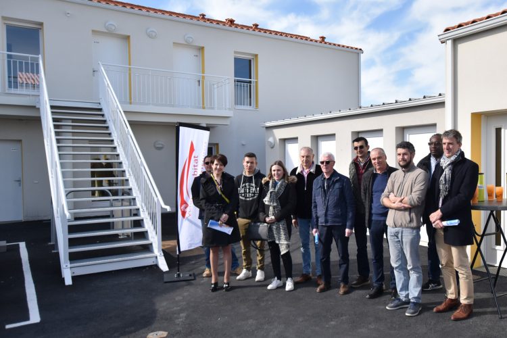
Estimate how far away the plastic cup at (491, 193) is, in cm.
428.9
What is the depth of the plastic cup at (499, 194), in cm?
427.3
